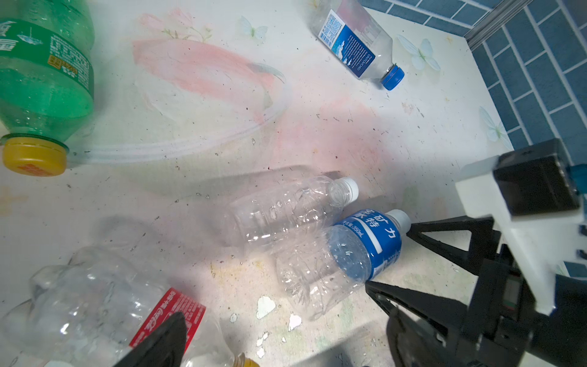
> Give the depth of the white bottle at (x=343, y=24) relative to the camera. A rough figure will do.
approx. 12in
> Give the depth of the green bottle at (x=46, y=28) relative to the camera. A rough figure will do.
approx. 6in
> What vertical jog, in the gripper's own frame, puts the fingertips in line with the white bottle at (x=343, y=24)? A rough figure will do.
7in up
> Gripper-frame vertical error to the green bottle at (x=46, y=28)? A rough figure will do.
5in up
